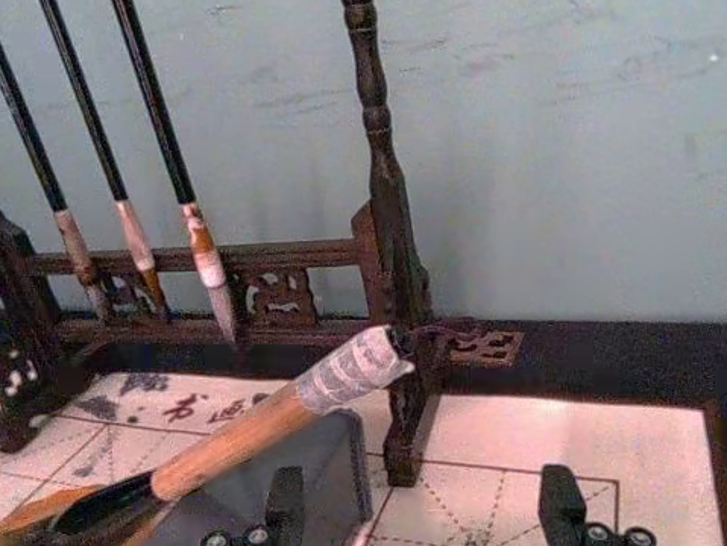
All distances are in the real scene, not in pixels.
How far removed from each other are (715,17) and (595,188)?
0.103m

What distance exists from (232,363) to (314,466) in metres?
0.203

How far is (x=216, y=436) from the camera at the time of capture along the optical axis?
0.188 metres

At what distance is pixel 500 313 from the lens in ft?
1.335

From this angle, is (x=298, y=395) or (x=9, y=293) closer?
(x=298, y=395)

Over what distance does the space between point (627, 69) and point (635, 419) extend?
183 millimetres

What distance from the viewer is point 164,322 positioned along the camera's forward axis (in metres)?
0.351

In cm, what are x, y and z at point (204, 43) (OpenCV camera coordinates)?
(-10.3, -14.9, 39.7)

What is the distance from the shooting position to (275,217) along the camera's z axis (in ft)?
1.447

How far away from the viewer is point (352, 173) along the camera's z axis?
403 mm

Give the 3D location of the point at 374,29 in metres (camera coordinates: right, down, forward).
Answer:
(0.005, -0.098, 0.243)

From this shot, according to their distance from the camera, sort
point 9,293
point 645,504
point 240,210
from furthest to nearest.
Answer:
point 240,210 > point 9,293 > point 645,504

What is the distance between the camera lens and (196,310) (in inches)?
20.03

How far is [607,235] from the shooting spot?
0.355 m

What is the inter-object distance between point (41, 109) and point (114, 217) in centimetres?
9.5

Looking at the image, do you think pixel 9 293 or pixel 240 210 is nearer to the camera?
pixel 9 293

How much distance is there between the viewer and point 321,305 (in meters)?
0.455

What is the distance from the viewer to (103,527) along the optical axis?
0.729 feet

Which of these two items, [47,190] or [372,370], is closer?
[372,370]

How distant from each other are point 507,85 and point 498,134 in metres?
0.028

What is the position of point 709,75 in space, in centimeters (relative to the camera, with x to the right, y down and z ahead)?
(17.7, -10.2, 29.8)

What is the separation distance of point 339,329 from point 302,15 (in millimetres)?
193

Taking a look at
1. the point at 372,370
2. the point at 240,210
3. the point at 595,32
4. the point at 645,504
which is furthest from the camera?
the point at 240,210
